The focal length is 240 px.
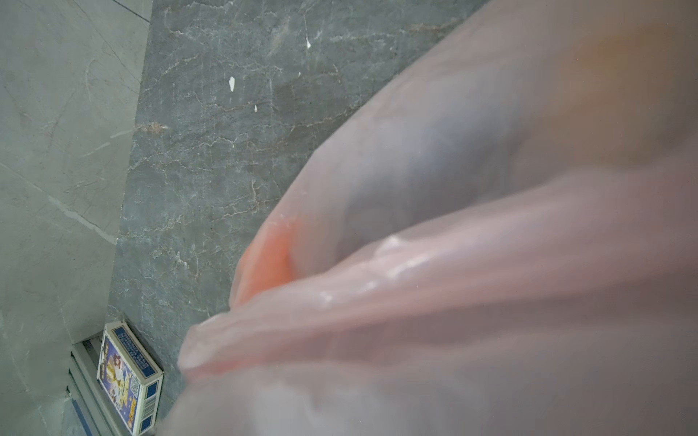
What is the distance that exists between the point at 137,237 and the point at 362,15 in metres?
0.29

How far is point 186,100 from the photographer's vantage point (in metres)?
0.21

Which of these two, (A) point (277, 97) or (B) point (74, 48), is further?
(B) point (74, 48)

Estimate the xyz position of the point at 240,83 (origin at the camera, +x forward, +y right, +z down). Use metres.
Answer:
(0.181, -0.069, -0.093)

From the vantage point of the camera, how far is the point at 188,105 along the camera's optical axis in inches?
8.38

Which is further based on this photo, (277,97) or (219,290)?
(219,290)

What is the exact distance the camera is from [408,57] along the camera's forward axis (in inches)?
4.76

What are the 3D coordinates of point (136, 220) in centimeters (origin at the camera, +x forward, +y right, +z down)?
(26.3, -21.2, 0.2)

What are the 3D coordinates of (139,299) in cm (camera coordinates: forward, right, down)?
(26.2, -20.8, 8.1)

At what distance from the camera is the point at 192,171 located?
0.694 feet

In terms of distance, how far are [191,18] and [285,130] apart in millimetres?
148

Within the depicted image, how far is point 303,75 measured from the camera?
6.01 inches

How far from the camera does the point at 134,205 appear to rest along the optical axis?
26.4 cm

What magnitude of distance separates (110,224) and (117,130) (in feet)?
0.41

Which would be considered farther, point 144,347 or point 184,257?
point 144,347

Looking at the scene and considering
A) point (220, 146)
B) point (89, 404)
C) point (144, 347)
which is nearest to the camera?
point (220, 146)

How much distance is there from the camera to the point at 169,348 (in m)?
0.23

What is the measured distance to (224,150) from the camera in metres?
0.19

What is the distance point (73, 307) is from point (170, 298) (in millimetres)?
253

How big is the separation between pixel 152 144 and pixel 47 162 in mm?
154

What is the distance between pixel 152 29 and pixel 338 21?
220 mm

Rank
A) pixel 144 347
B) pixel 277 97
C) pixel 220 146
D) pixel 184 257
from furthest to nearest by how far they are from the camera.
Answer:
pixel 144 347 → pixel 184 257 → pixel 220 146 → pixel 277 97

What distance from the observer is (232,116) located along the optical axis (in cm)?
18.6
